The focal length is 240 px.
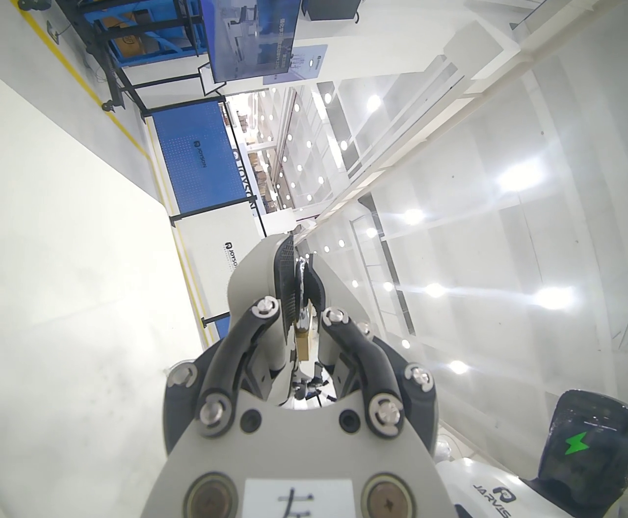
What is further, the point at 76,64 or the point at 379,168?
the point at 379,168

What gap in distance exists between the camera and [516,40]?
10.796 feet

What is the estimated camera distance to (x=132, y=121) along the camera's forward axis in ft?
8.118

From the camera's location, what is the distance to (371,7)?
2800mm

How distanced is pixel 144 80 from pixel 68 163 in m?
3.198

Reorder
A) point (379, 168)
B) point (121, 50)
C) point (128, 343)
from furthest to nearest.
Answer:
point (379, 168) → point (121, 50) → point (128, 343)

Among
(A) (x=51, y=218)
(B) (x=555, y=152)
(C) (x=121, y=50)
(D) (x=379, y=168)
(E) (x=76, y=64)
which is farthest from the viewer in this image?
(D) (x=379, y=168)

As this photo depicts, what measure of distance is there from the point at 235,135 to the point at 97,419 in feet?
11.901

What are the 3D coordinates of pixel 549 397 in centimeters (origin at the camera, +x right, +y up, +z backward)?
(644.2, -364.4, -555.6)

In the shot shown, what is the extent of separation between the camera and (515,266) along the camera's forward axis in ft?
19.134

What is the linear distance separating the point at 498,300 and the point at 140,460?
8.364 m

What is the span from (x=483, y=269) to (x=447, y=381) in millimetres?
4717

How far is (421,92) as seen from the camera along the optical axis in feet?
18.663

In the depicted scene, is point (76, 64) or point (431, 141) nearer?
point (76, 64)

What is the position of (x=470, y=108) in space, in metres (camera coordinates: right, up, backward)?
(3.850, 3.503, -5.178)

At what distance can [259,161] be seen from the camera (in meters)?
8.544

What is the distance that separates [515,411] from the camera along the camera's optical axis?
21.370 ft

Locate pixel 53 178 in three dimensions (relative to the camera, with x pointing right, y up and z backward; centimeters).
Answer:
(-30.6, 9.7, -26.3)

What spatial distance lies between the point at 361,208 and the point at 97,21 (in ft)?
27.081

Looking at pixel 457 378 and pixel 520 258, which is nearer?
pixel 520 258

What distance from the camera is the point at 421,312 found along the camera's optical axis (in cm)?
854.6

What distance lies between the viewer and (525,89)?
4536 mm

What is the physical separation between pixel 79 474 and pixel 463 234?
815.2cm
